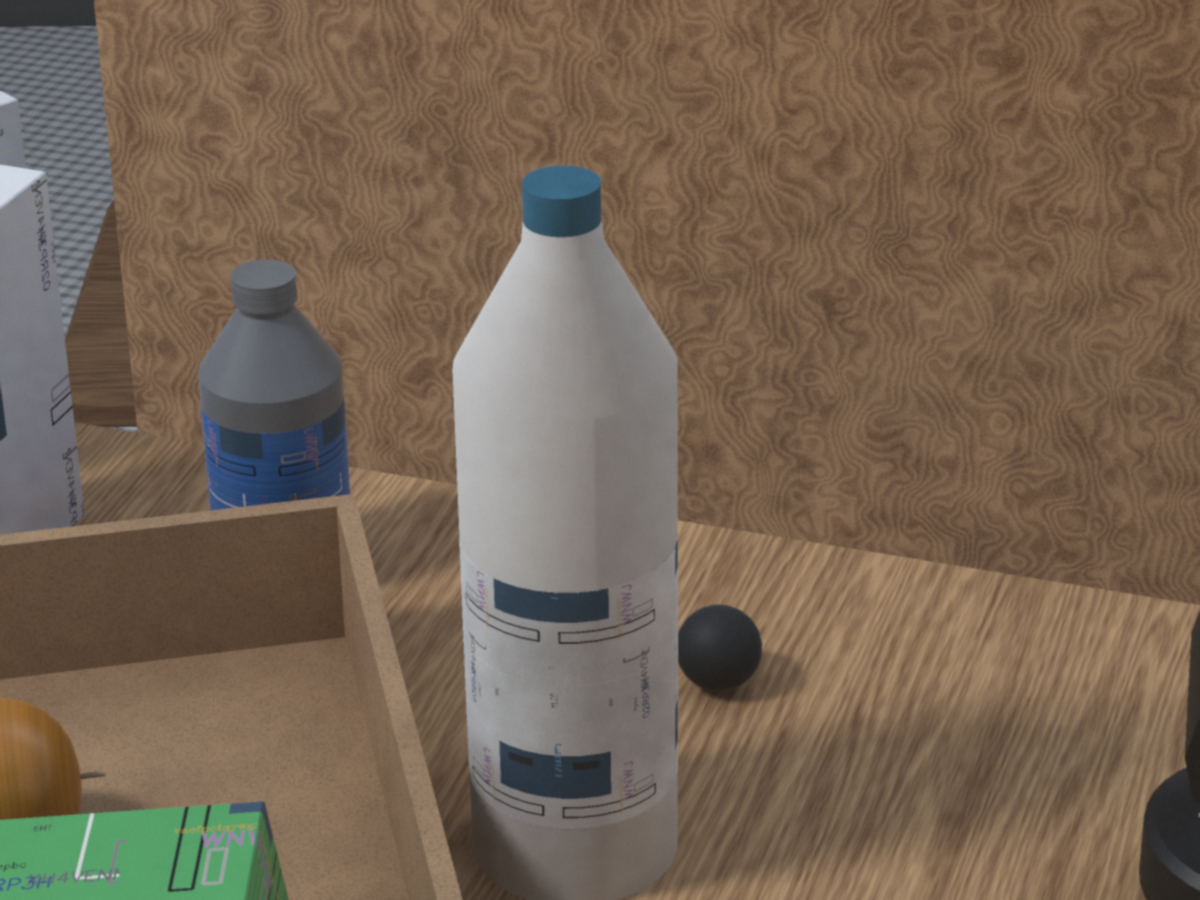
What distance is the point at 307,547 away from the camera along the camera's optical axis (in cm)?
142.8

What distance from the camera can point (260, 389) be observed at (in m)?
1.427

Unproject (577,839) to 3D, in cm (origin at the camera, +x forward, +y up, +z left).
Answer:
(126.8, -16.0, 0.9)

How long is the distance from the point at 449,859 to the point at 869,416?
0.654 metres

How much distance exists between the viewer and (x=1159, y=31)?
161.4cm

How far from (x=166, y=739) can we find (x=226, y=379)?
17.0 cm

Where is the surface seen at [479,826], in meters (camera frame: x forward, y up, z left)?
(1.296, -0.158, 0.051)

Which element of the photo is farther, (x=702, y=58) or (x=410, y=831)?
(x=702, y=58)

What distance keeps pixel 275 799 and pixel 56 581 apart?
0.507 feet

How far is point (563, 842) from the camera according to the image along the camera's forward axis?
1.269m

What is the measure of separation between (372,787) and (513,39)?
54.2 centimetres

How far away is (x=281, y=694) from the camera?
4.647 feet

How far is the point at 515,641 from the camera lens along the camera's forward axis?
4.022 ft

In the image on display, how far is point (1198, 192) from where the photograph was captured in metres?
1.651

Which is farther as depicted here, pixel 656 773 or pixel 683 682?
pixel 683 682

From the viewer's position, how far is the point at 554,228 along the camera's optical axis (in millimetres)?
1161

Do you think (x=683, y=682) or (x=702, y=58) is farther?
(x=702, y=58)
